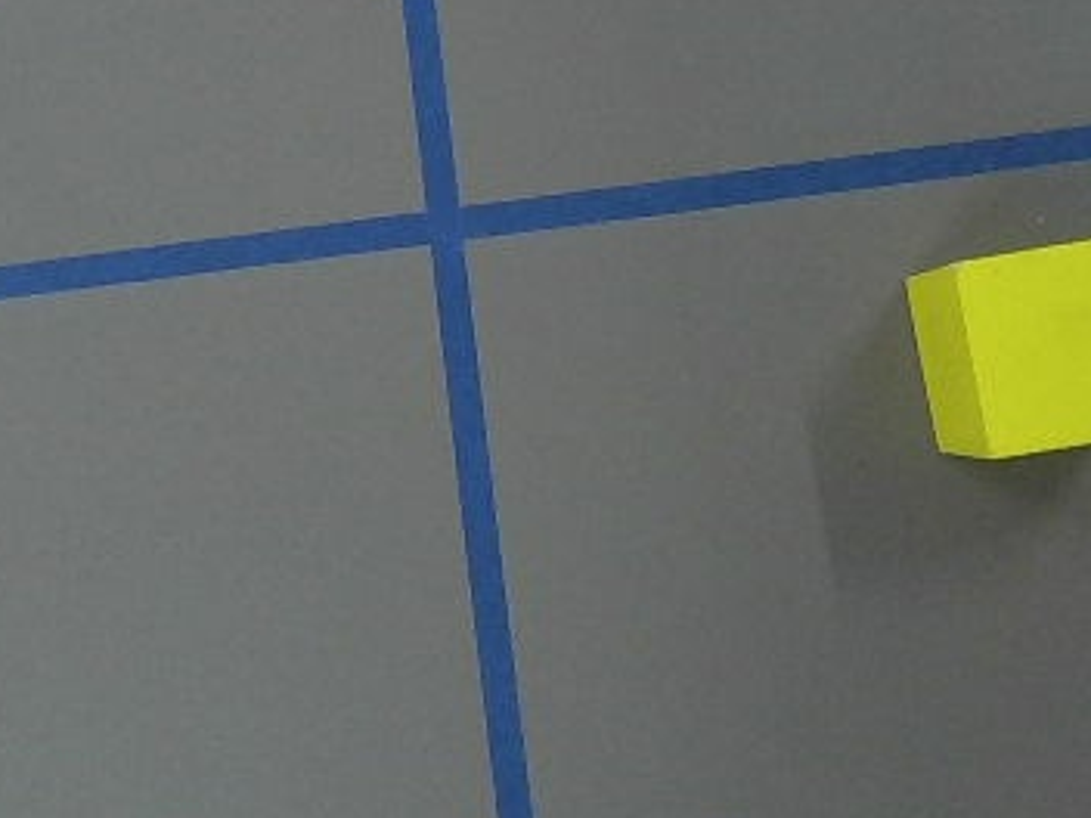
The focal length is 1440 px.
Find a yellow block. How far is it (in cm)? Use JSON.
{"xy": [1042, 345], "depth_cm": 36.7}
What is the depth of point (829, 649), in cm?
41.0
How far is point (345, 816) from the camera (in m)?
0.41
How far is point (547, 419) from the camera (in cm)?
42.2
